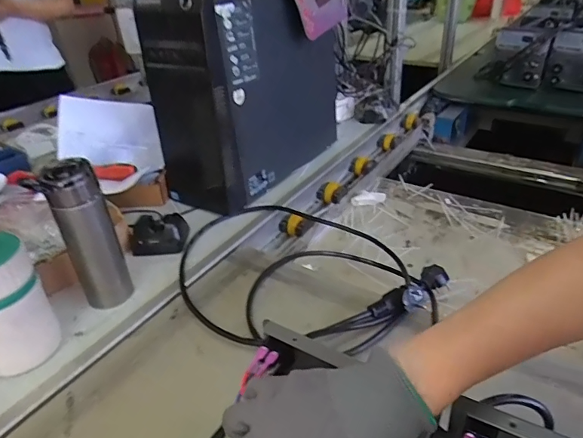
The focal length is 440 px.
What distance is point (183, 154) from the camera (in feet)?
2.792

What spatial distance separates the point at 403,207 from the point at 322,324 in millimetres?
476

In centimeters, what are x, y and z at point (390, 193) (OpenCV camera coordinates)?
(23.5, -6.0, 103.2)

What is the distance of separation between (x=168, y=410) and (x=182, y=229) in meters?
0.338

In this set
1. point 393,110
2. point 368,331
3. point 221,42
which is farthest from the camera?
point 393,110

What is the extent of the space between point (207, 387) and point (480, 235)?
618mm

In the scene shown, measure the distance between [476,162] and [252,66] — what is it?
2.590ft

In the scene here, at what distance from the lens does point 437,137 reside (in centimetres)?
137.4

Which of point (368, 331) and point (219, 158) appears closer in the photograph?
point (368, 331)

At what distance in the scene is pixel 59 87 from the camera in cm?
177.7

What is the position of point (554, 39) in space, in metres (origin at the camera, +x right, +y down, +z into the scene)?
(0.811, -0.551, 1.327)

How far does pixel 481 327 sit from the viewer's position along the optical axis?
286 mm

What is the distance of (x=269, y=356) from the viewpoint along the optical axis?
365mm

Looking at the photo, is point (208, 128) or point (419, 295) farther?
point (208, 128)

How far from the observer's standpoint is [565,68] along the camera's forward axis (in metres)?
1.359

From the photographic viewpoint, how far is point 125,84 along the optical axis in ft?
5.796

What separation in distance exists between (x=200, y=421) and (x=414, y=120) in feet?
3.626

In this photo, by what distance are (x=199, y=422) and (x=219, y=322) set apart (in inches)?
5.19

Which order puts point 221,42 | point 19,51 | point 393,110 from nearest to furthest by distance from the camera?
point 221,42 → point 393,110 → point 19,51

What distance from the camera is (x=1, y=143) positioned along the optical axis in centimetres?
143.3

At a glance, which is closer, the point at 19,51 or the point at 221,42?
the point at 221,42

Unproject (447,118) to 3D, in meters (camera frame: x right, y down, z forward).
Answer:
(0.519, -0.332, 1.440)

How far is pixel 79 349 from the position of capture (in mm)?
575
